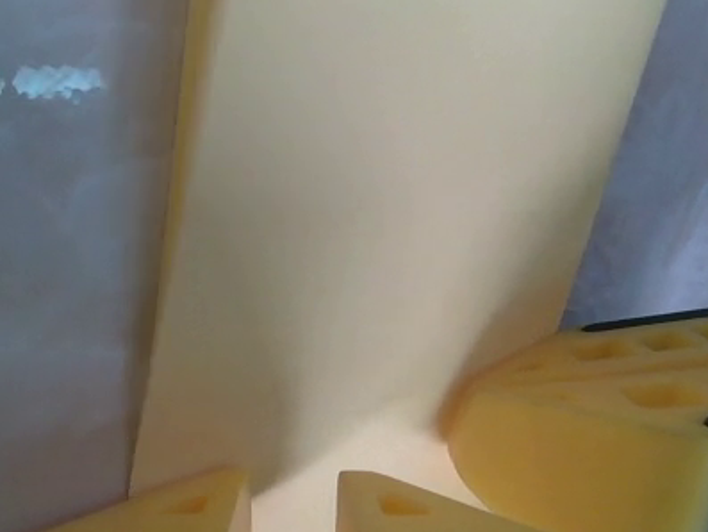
| depth order pixel (343, 445) vs pixel (321, 33) - farther | pixel (343, 445) |
| depth order pixel (275, 495) vs pixel (143, 211) - farther | pixel (275, 495) |
| depth order pixel (528, 324) vs pixel (170, 459) - farther | pixel (528, 324) |
| distance from camera to pixel (229, 375) | 8.8 centimeters |
| distance between pixel (275, 495) and pixel (343, 445) | 1.4 centimeters |
